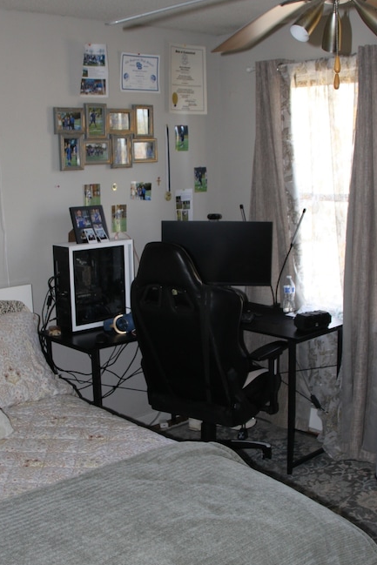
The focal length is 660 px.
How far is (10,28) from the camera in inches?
131

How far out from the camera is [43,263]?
3.63 meters

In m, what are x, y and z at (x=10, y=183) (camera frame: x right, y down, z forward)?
(-0.93, -0.52, 3.43)

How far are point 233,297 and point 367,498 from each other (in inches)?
48.8

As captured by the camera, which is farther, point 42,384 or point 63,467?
point 42,384

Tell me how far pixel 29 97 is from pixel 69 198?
0.58 m

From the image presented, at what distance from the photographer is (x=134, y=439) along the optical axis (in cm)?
247

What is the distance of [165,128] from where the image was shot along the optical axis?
13.4 feet

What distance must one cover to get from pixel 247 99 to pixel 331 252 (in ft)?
3.67

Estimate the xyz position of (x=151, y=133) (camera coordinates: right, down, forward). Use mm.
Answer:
(-226, -900, 3993)

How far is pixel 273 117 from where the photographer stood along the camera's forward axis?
3.81 metres

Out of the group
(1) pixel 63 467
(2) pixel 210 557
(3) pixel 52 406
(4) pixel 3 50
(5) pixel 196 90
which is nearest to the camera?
(2) pixel 210 557

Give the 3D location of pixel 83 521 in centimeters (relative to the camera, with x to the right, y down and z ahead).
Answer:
(-30, 68, 190)

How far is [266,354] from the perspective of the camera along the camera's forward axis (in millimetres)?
3223

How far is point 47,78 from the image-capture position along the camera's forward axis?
11.5 feet

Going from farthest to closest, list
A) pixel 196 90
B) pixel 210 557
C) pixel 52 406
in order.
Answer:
pixel 196 90, pixel 52 406, pixel 210 557

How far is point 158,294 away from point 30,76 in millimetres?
1406

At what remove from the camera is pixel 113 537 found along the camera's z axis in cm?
182

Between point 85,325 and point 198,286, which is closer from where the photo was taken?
point 198,286

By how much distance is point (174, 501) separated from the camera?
6.56 ft

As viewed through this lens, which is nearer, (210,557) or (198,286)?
(210,557)

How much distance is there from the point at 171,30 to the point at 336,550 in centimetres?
314

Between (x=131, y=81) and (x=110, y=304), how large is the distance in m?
1.30
